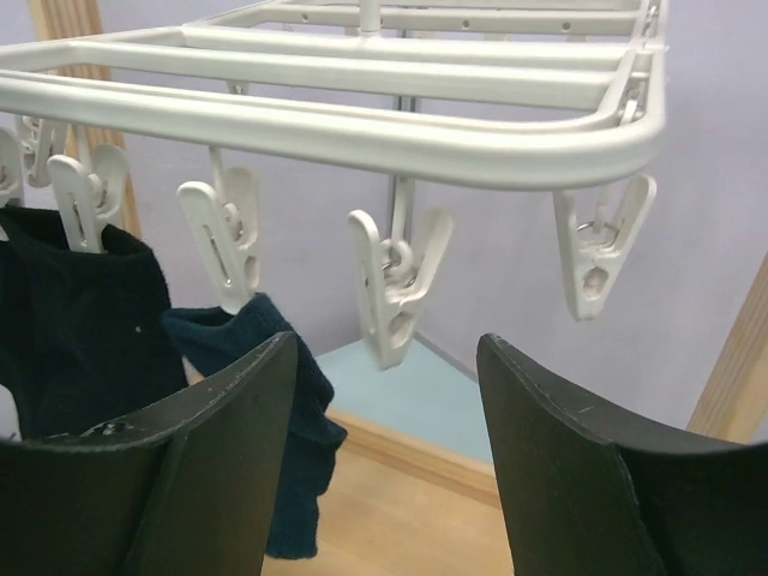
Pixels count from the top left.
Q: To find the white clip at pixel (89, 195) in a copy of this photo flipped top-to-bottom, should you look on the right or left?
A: left
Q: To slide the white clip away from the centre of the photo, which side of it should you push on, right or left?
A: right
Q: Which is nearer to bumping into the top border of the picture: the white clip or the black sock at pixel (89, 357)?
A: the white clip
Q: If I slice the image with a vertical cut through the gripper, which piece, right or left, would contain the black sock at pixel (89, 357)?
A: left
